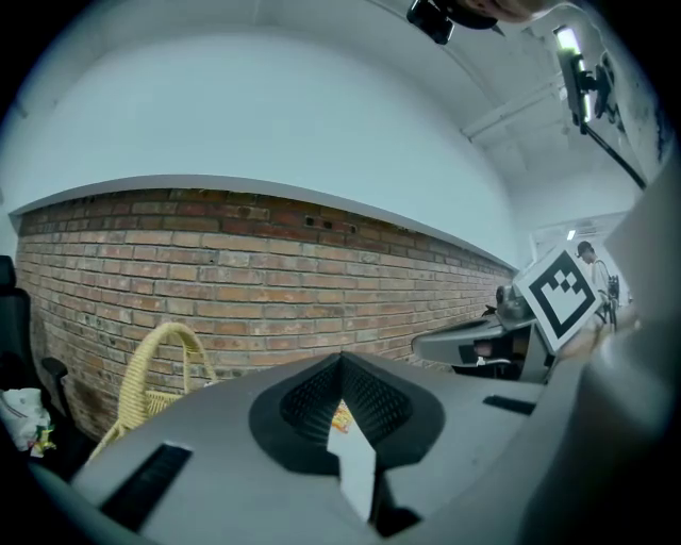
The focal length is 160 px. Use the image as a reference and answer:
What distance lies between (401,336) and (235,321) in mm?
758

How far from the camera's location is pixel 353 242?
68.8 cm

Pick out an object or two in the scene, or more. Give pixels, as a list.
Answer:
- basket handle (143, 360)
- packet (339, 418)

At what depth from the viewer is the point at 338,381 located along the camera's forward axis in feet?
0.328

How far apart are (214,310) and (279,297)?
233 mm

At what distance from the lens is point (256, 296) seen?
1.719 ft

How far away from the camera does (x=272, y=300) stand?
54.6cm

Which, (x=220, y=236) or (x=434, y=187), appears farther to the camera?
(x=434, y=187)

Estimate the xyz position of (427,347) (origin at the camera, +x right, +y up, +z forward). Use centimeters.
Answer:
(8.8, -7.4, 14.2)

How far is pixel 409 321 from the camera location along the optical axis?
31.59 inches

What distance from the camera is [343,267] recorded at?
26.06 inches

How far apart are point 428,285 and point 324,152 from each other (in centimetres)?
86.1

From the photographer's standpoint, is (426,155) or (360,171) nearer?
(360,171)

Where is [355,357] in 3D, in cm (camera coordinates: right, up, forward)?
(1.1, -5.5, 9.9)

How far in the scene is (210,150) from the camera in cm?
34.4

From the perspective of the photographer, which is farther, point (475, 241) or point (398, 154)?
point (475, 241)

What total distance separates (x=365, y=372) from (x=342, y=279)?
57.6 centimetres

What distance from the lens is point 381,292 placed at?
733 mm
